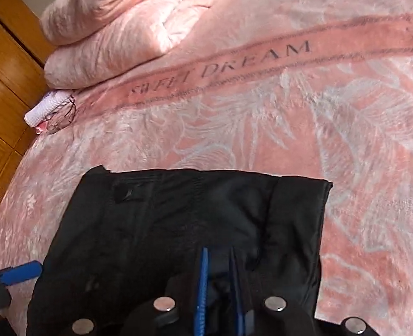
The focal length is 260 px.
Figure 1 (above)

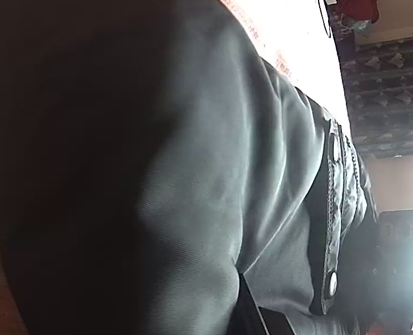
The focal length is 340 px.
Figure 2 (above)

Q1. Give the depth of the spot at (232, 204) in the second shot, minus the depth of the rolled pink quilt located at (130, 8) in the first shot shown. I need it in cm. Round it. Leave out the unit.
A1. -52

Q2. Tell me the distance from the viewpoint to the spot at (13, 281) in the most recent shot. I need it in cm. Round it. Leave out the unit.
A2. 7

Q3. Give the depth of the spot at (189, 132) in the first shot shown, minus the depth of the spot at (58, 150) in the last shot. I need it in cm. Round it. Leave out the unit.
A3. 31

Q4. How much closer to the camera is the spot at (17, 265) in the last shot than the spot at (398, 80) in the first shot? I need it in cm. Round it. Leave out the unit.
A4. 18

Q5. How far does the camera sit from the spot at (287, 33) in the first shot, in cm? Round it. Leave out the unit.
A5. 43

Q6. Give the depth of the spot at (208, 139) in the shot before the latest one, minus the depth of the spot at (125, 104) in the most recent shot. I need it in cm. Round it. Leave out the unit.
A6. 28

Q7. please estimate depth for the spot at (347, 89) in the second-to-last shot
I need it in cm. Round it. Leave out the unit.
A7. 28

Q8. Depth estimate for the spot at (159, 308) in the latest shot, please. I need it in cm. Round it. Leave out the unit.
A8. 7

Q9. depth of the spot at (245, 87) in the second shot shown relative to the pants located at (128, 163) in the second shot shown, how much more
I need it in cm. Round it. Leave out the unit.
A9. 3

